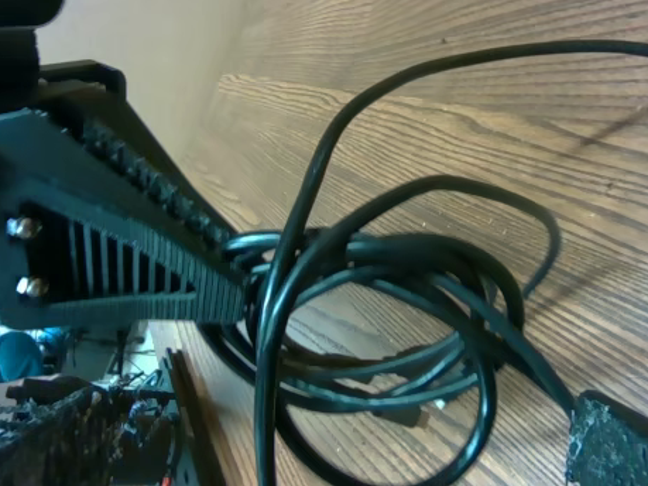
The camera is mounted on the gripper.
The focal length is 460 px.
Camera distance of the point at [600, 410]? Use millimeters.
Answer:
Approx. 82 millimeters
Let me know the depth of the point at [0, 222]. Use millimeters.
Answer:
Approx. 125 millimeters
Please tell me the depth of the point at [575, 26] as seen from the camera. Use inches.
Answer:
Approx. 10.1 inches
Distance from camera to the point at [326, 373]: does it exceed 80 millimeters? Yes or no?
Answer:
Yes
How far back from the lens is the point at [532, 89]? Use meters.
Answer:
Approx. 0.268 meters
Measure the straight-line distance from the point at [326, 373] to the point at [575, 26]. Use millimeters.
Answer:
Approx. 250 millimeters
